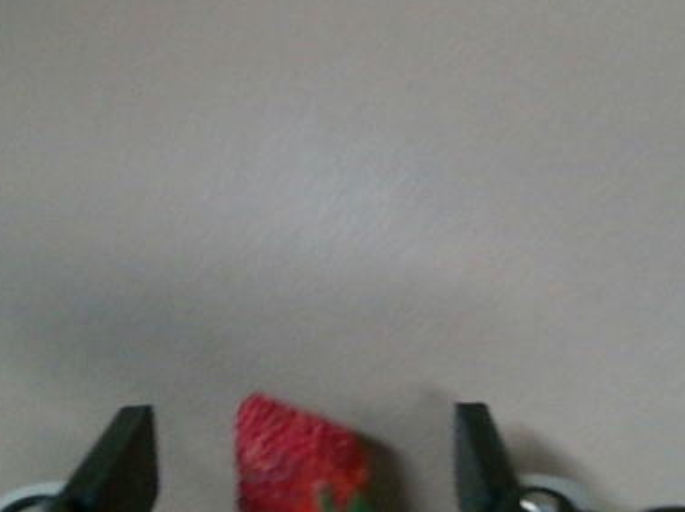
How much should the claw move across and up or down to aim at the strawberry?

0.001 metres left, then 0.003 metres down

